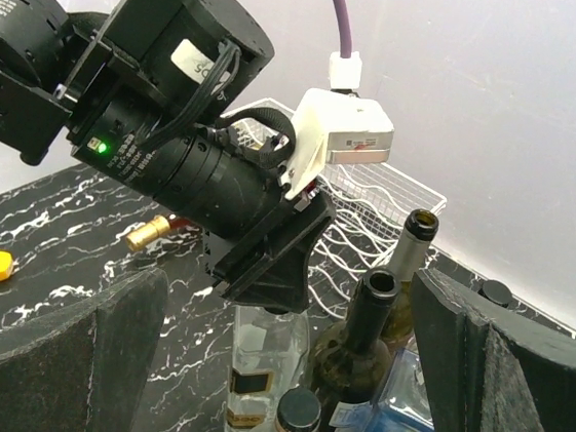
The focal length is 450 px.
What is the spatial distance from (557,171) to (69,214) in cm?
76.0

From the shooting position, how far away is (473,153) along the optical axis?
70.2cm

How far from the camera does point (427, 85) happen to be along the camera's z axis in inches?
27.78

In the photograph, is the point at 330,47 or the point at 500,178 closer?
the point at 500,178

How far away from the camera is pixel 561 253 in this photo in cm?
67.2

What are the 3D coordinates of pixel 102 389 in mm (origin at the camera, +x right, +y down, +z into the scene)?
(-43, 40, 103)

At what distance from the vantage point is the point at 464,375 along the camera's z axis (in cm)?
9.9

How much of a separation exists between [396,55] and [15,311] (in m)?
0.671

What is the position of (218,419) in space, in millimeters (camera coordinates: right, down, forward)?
(-82, 239, 523)

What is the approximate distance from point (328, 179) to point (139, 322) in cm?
79.1

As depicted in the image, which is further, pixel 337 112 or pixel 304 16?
pixel 304 16

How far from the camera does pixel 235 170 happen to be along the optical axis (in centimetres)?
27.4

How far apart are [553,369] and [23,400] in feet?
0.279

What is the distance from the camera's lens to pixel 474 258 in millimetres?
775

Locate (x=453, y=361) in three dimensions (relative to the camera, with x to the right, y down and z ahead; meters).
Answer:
(0.041, 0.036, 0.106)

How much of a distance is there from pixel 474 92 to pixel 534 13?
129 millimetres

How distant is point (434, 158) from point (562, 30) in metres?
0.263

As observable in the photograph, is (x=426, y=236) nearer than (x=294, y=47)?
Yes

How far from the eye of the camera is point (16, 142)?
0.738 feet

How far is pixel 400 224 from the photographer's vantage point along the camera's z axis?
2.681ft

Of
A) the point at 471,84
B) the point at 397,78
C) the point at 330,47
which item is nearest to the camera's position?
the point at 471,84

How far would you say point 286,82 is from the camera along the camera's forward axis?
0.897 meters

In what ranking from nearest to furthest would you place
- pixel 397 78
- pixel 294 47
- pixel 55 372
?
pixel 55 372, pixel 397 78, pixel 294 47
